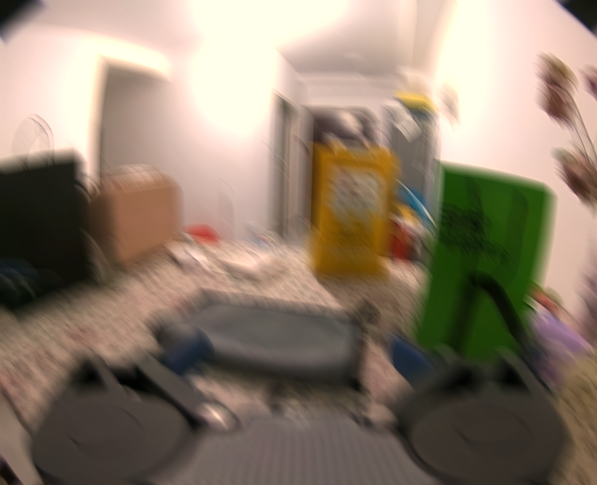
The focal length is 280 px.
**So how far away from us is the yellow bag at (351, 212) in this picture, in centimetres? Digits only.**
59.5

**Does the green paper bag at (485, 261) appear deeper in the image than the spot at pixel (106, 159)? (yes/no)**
no

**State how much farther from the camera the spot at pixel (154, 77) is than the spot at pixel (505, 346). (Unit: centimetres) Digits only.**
242.4

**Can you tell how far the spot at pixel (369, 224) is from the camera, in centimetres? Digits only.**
60.8

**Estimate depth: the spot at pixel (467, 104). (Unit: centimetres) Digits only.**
141.6

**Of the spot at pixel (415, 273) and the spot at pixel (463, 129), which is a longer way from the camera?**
spot at pixel (463, 129)

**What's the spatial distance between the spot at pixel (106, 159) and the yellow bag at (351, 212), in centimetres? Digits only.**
450.8

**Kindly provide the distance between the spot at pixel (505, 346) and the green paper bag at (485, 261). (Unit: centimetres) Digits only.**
13.7

